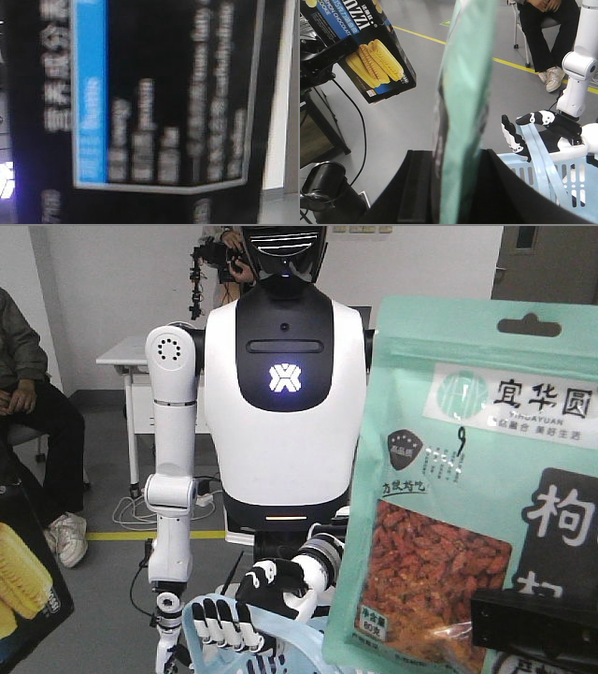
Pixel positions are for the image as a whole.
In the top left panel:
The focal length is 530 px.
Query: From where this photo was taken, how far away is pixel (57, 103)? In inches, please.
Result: 2.4
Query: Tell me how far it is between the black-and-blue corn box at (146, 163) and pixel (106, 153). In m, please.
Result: 0.005
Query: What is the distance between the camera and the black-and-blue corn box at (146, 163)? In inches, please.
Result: 2.5
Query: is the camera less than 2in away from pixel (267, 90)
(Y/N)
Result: N
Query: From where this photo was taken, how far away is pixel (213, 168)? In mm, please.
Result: 65
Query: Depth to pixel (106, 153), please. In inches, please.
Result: 2.5
